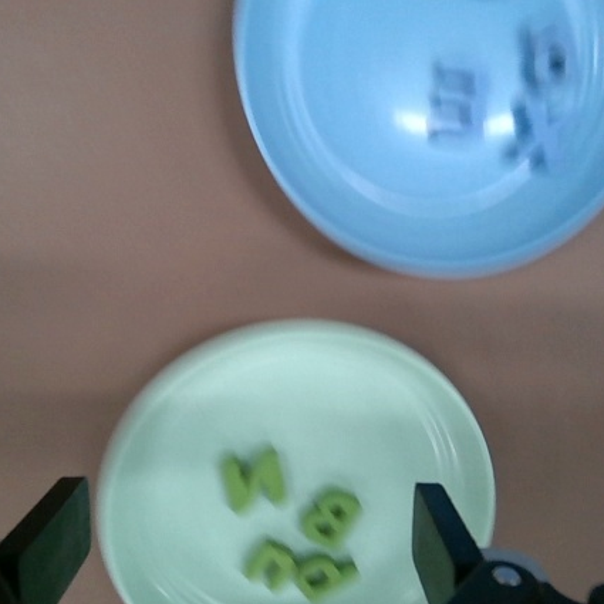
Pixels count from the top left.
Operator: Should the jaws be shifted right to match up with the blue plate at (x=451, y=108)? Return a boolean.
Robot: True
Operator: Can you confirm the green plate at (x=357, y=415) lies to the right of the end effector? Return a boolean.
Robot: True
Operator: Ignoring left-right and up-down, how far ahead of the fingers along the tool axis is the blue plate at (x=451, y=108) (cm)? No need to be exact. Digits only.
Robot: 11
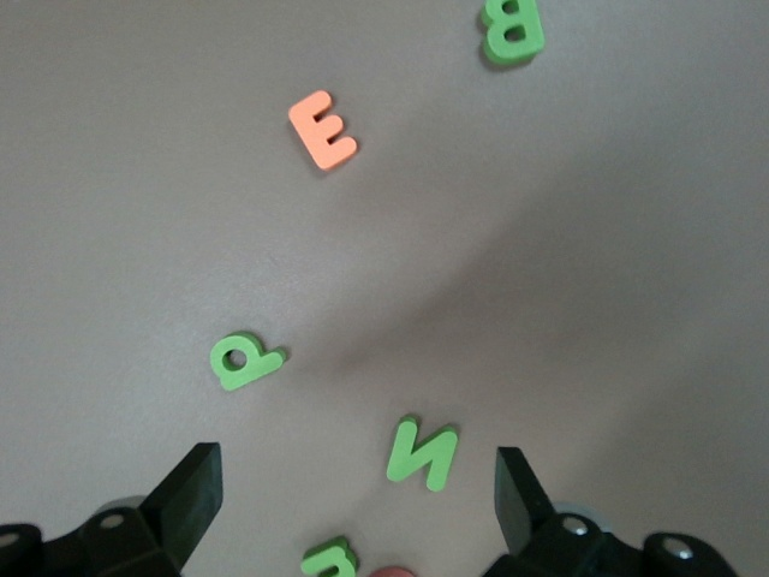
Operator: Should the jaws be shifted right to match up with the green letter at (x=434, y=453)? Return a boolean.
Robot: True
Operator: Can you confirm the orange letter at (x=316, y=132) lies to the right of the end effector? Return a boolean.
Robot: False
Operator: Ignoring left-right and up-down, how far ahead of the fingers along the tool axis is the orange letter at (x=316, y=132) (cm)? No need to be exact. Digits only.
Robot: 6
